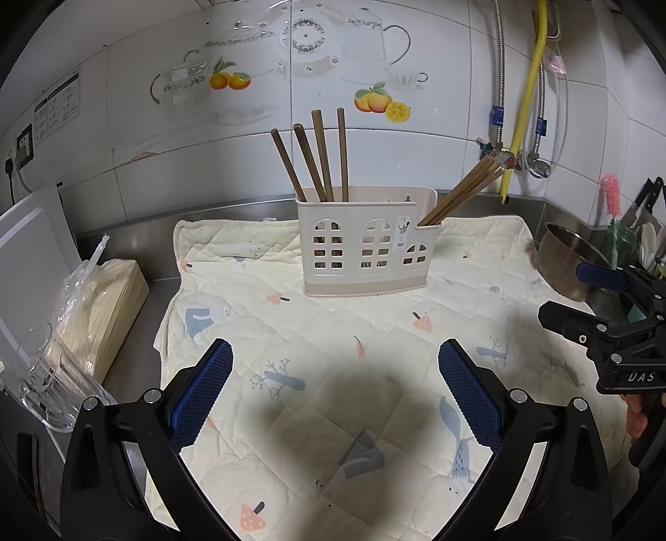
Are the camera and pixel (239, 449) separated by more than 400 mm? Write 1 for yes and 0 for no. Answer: 0
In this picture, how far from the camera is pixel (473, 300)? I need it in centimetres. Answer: approx. 36.0 cm
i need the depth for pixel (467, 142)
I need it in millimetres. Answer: approx. 413 mm
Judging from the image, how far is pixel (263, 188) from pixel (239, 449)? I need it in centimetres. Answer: approx. 37.2 cm
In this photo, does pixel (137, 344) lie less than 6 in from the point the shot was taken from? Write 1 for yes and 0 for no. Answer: 0
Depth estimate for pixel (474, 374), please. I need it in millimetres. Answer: approx. 80 mm
